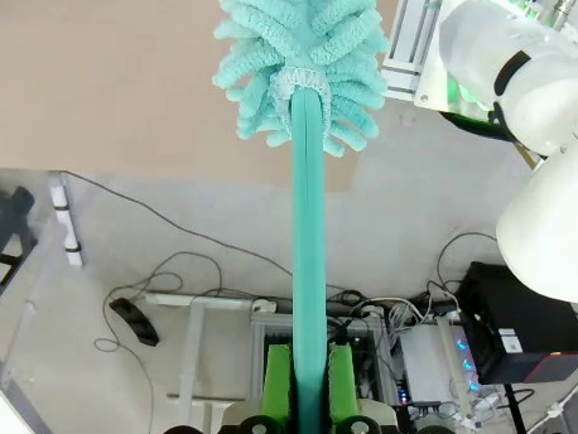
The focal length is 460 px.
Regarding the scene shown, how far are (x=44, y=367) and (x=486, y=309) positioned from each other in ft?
8.282

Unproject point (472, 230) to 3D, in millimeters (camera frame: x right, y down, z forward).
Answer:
(746, 48, 1764)

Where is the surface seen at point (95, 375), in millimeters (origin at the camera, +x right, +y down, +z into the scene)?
(-1183, 943, 2493)

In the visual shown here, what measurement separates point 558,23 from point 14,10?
666 millimetres

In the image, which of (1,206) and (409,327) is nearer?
(1,206)

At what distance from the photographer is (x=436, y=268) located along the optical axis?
1.897m

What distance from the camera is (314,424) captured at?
12.2cm

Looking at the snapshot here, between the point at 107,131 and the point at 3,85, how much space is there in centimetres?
15.2

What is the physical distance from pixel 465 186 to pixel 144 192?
3.915 feet

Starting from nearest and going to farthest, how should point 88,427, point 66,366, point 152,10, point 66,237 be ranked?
point 152,10, point 66,237, point 66,366, point 88,427

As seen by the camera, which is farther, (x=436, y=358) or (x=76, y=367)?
(x=76, y=367)

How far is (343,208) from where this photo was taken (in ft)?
5.564

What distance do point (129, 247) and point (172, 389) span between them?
1.164 meters

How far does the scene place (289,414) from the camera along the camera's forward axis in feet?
0.367

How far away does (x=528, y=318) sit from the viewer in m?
1.679

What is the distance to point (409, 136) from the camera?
1.499 m

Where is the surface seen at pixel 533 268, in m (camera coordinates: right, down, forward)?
(0.203, 0.041, 0.343)

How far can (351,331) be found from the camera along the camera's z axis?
192.0 centimetres

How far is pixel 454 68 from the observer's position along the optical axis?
0.563 m

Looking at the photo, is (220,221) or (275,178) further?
(220,221)

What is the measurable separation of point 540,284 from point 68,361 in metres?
2.682

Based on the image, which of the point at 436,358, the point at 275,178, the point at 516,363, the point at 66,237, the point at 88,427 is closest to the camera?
the point at 275,178

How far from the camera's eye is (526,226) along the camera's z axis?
343 millimetres
